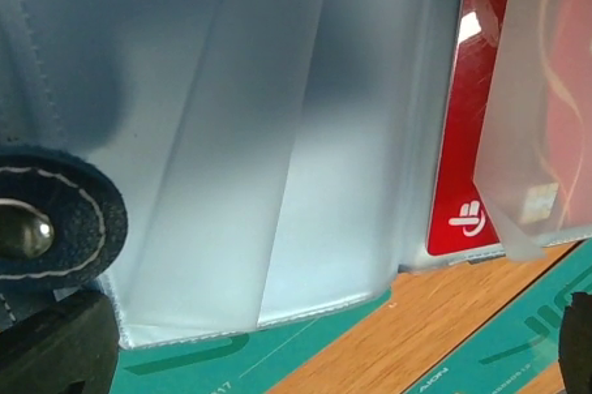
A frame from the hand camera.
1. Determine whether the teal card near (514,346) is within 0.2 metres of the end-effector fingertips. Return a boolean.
True
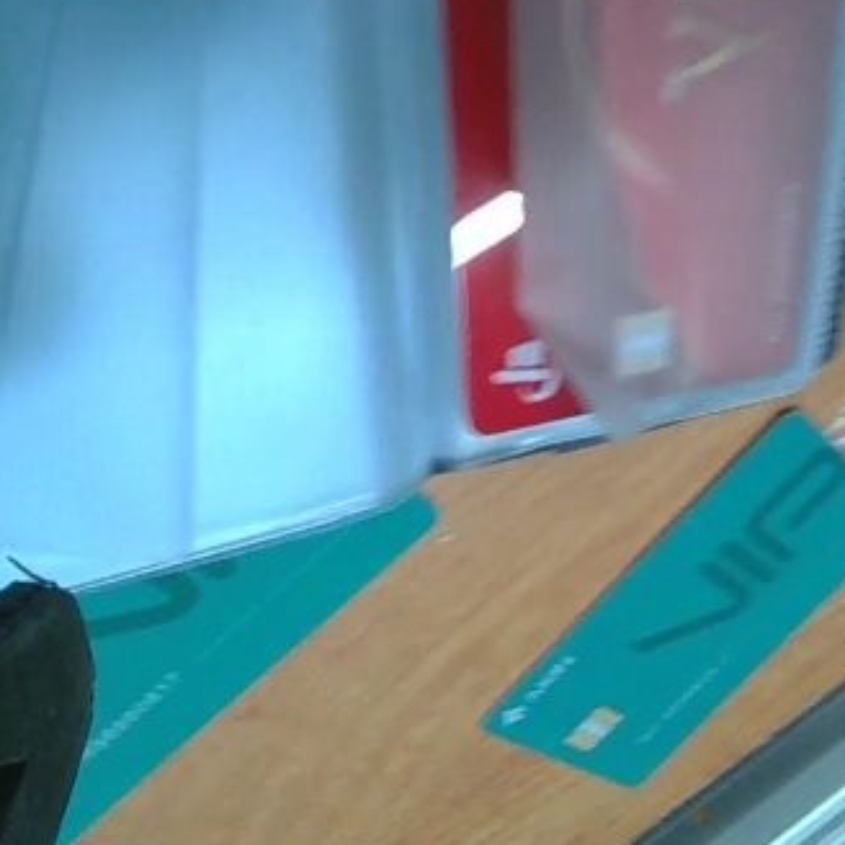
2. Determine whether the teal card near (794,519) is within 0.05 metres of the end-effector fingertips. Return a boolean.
False
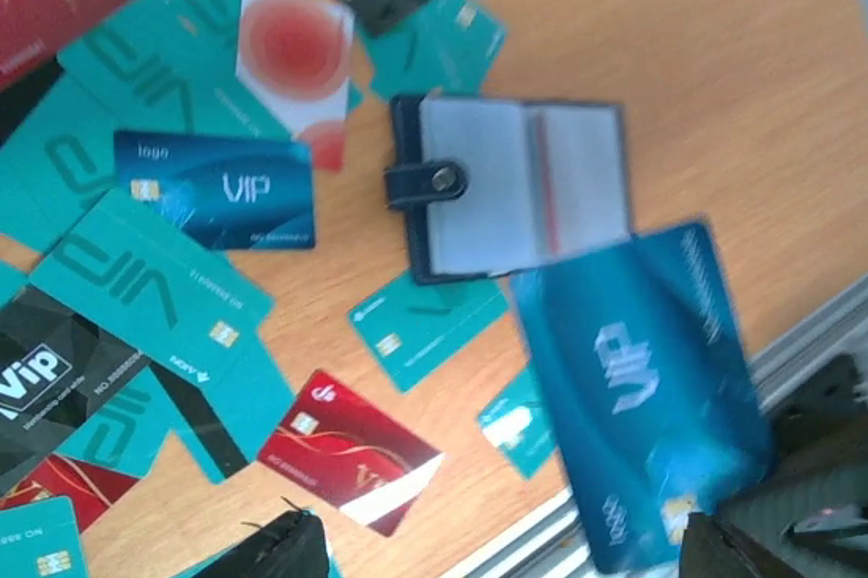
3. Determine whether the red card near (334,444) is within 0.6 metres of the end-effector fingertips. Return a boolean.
True
